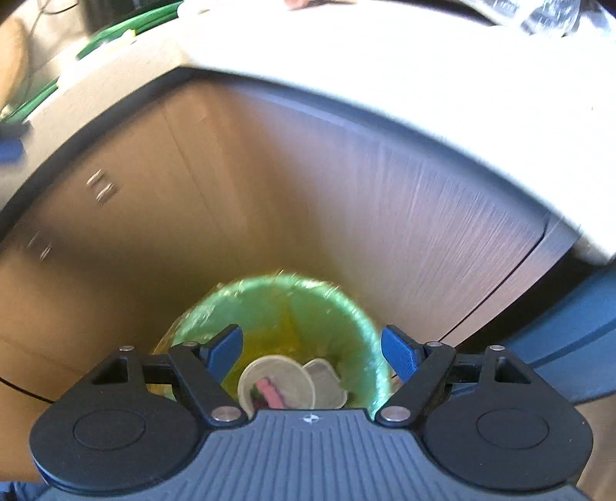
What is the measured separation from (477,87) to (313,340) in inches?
18.69

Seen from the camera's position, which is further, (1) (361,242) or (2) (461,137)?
(1) (361,242)

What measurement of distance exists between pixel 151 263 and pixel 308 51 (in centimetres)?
38.2

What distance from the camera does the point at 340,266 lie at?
401 mm

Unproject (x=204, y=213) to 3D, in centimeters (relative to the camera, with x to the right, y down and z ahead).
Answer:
(-17.3, -7.6, 44.3)

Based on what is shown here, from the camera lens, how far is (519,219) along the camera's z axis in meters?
0.162

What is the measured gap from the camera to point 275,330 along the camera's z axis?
20.02 inches

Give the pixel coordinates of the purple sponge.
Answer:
[268,395]

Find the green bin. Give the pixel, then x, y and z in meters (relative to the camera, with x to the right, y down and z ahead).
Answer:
(358, 320), at (0.070, 0.086, 0.400)

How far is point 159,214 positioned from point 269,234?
0.193 meters

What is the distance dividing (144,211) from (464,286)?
405 mm

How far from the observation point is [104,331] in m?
0.379

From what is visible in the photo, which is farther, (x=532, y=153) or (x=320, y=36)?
(x=320, y=36)

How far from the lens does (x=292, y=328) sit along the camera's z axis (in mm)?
513

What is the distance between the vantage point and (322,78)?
0.553ft

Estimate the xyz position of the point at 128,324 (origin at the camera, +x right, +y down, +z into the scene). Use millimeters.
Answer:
(-317, 112, 420)

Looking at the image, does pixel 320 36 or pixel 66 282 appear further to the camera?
pixel 66 282

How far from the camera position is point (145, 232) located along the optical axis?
369 mm

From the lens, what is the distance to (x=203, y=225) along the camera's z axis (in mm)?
455
